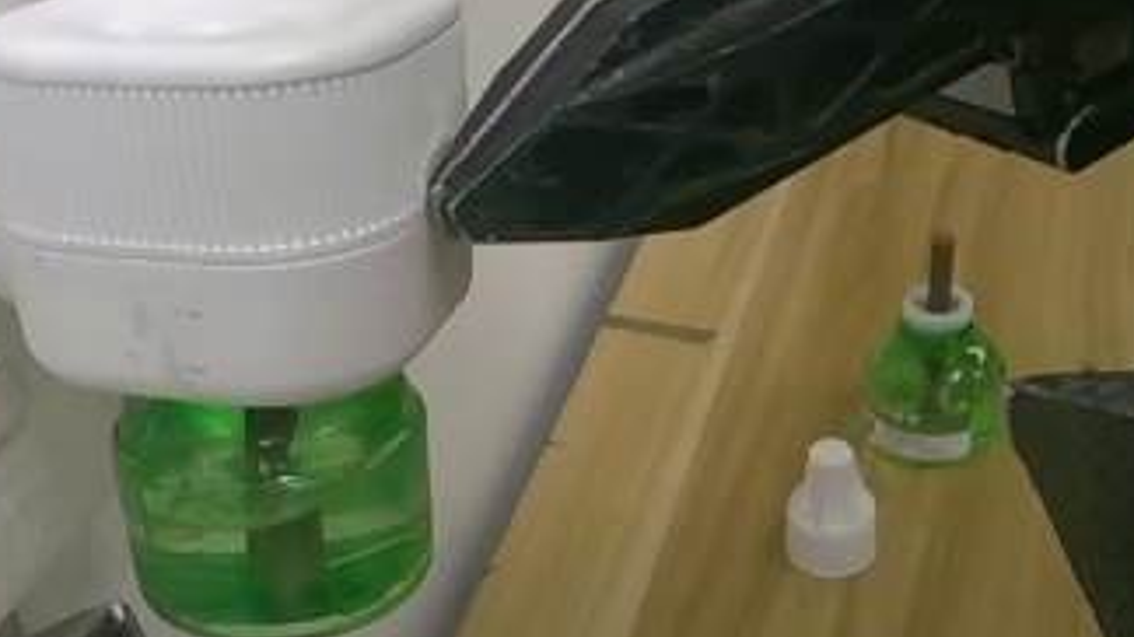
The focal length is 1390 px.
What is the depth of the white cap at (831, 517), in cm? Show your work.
Real size ≈ 4.3 cm
Edge pixels: (831, 439), (831, 579)
Apparent size = 579 - 439 = 140 px
Distance from the camera = focal length × real size / apparent size = 1390 × 4.3 / 140 = 42.7 cm
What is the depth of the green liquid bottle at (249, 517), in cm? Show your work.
Real size ≈ 4.0 cm
Edge pixels: (126, 529), (429, 501)
Apparent size = √((429 - 126)² + (529 - 501)²) = 304 px
Distance from the camera = focal length × real size / apparent size = 1390 × 4.0 / 304 = 18.3 cm
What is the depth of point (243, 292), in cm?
15.3
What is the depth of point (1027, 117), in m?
0.164
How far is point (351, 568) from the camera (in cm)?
17.6
